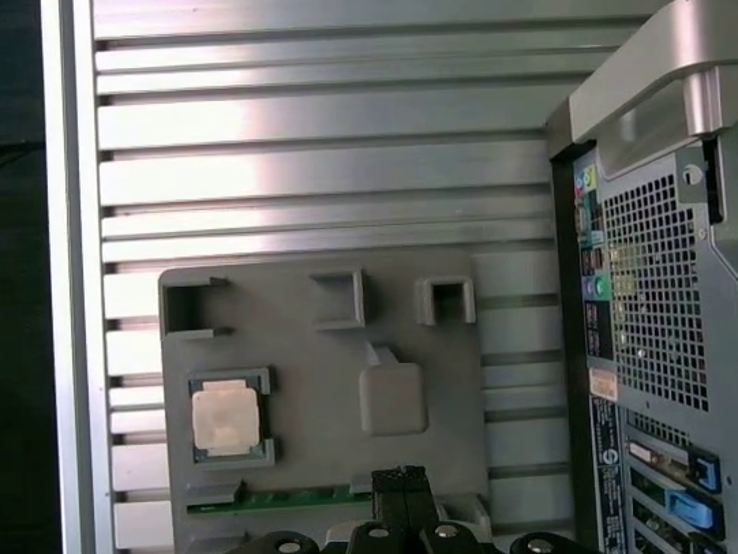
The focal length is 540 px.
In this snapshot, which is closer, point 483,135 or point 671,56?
point 671,56

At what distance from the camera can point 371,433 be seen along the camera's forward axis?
23.3 cm

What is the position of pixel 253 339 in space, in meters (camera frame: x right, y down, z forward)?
(-0.080, 0.043, 0.372)

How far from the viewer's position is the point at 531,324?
0.383 metres

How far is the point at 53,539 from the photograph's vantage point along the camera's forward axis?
3.895 ft

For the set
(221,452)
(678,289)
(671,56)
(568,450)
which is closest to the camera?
(671,56)

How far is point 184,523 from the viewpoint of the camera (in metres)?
0.365

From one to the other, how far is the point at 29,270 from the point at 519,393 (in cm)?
122.2

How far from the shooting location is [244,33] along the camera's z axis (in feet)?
1.271

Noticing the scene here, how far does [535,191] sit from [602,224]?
66mm

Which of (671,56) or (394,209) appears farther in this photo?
(394,209)

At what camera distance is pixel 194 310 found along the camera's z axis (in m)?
0.372

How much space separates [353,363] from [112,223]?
19.7cm

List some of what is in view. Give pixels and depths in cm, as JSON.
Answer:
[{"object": "cpu", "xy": [225, 416], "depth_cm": 35.4}, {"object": "green memory stick", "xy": [298, 497], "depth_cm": 35.6}]

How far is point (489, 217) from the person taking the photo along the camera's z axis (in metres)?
0.385

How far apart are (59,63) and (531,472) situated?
442mm

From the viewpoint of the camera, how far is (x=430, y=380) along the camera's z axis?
0.374 meters

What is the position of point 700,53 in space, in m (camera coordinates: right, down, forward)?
(0.135, -0.091, 0.219)
